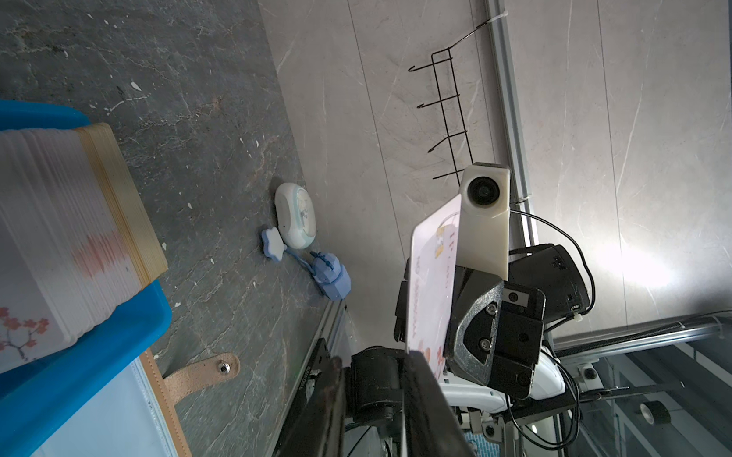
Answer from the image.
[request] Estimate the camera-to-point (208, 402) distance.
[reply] 10.7 inches
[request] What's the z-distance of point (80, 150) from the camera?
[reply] 5.9 inches
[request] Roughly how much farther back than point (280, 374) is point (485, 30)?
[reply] 7.3 inches
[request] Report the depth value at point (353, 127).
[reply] 26.2 inches
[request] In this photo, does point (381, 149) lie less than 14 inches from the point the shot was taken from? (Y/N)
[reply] N
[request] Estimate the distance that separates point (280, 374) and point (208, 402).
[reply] 5.2 inches
